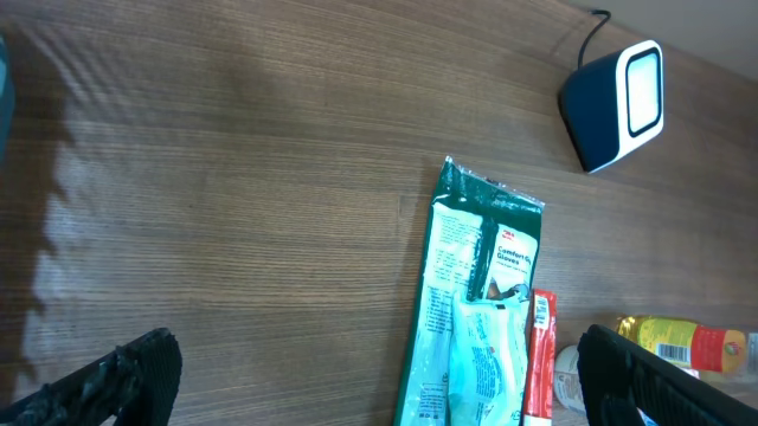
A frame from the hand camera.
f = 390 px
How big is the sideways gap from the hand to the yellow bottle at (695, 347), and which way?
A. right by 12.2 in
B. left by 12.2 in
A
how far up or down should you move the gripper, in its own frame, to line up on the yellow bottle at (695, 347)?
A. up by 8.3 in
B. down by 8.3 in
B
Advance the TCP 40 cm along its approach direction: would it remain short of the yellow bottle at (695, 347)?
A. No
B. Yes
A
